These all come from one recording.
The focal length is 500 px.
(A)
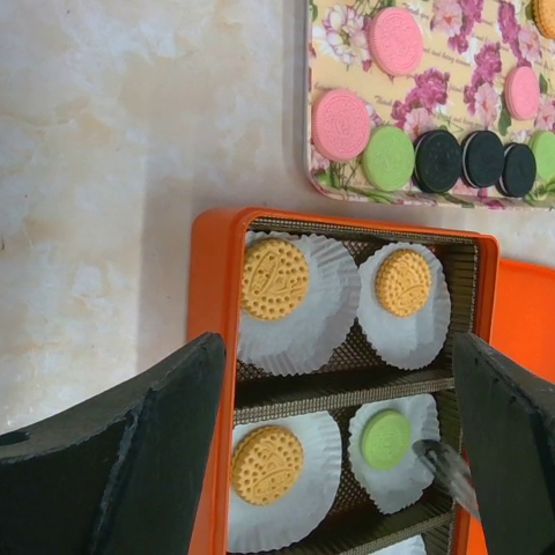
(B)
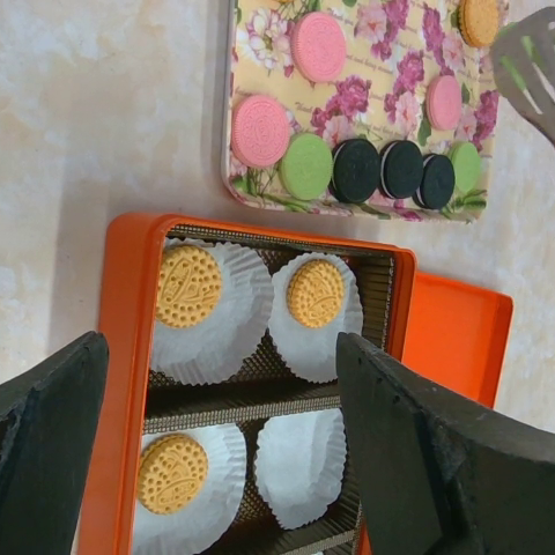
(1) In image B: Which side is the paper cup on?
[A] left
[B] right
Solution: A
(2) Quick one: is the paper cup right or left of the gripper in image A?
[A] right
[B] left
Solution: A
